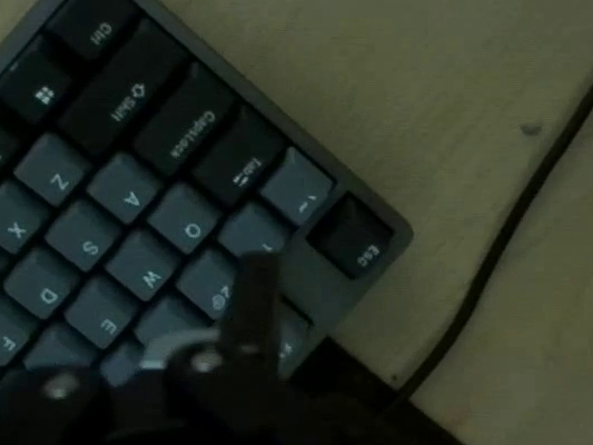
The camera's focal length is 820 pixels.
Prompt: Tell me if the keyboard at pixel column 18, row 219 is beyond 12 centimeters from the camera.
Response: yes

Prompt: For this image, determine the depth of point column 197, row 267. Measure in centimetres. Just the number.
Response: 24.5

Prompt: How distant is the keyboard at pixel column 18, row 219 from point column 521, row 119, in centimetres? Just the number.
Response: 16.4

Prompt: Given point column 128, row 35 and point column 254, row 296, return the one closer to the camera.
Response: point column 254, row 296

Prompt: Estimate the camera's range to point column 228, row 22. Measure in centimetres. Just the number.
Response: 26.1

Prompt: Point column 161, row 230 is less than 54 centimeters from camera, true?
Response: yes

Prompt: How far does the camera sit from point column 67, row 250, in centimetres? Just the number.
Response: 24.6

